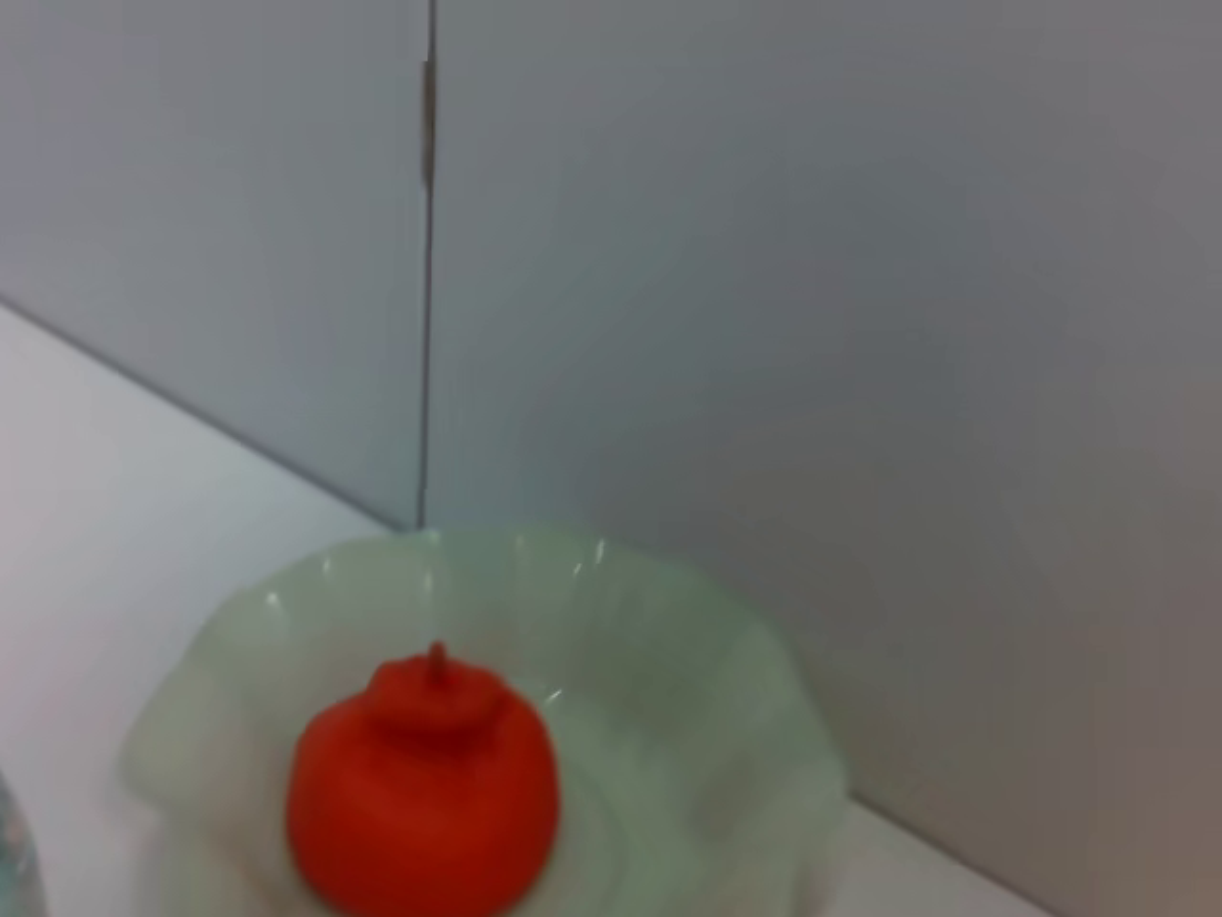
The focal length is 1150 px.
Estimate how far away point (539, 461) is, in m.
0.467
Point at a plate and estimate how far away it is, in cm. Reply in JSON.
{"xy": [764, 686], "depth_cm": 39.7}
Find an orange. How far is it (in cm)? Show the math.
Location: (424, 793)
Edge pixels: (291, 779), (558, 779)
Size in the image = 558 - 291 = 267 px
Actual size ≈ 8.4 cm
Depth = focal length · actual size / size in the image = 1150 · 8.4 / 267 = 36.2 cm
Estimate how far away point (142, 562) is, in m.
0.500
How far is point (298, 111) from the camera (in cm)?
47.1
